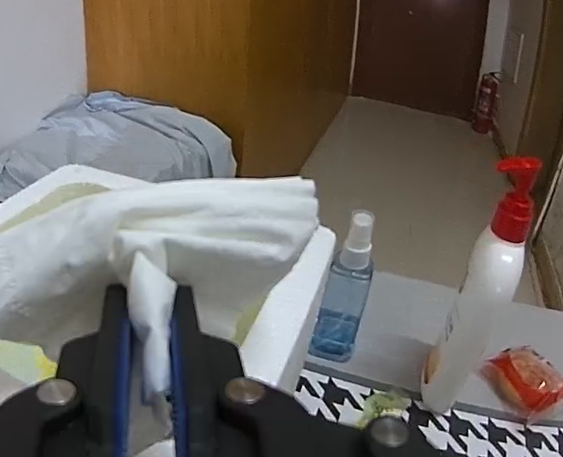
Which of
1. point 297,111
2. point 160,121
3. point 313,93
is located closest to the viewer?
point 160,121

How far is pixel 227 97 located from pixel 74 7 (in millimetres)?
588

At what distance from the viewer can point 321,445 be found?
0.069 m

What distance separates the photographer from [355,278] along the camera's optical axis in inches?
14.10

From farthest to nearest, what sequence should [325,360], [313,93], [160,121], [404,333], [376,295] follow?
[313,93], [160,121], [376,295], [404,333], [325,360]

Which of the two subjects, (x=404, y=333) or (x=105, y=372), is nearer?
(x=105, y=372)

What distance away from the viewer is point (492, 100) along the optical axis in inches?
129.35

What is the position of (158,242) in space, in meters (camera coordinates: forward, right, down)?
(0.109, -0.029, 0.003)

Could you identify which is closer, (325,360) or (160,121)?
(325,360)

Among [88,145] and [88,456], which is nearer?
[88,456]

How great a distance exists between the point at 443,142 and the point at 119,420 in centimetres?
328.3

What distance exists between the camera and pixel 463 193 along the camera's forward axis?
245.8 centimetres

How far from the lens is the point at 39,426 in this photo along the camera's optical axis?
2.53 inches

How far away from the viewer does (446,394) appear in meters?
0.339

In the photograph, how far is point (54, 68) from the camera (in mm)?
1311

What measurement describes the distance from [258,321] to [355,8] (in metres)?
3.659

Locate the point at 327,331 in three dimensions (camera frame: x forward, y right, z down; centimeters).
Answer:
(38.5, 4.0, 8.4)

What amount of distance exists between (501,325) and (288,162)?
68.29 inches

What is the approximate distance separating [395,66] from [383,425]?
3837mm

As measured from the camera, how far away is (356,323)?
38.3 centimetres

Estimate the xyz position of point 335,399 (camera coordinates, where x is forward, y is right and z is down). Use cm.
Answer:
(35.6, 4.8, 13.2)

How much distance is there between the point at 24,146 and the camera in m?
1.195

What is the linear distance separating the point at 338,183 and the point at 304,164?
0.234 meters
